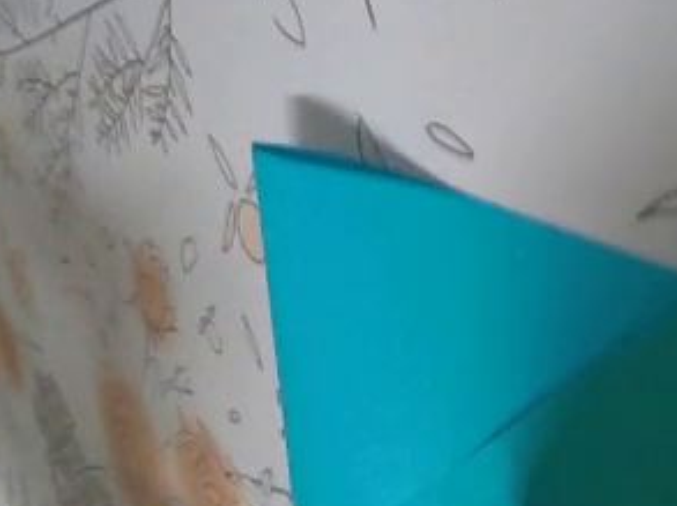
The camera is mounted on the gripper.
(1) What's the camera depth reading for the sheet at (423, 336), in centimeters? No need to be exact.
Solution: ~10 centimetres
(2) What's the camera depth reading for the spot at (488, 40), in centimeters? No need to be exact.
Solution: ~8 centimetres
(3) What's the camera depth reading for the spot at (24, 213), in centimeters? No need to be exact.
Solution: ~24 centimetres
